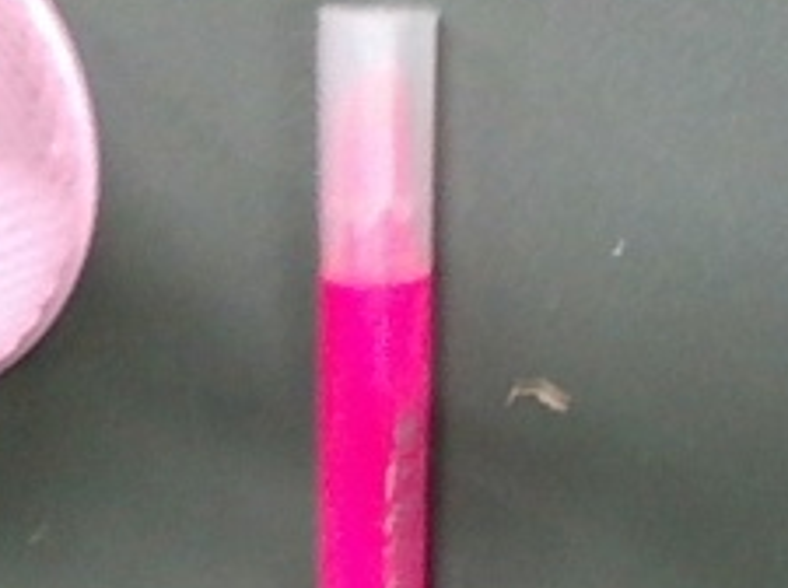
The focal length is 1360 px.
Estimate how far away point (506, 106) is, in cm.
17.9
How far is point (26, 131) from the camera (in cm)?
17.9
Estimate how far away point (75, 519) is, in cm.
20.7
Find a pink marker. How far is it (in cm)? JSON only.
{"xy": [372, 50], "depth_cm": 17.6}
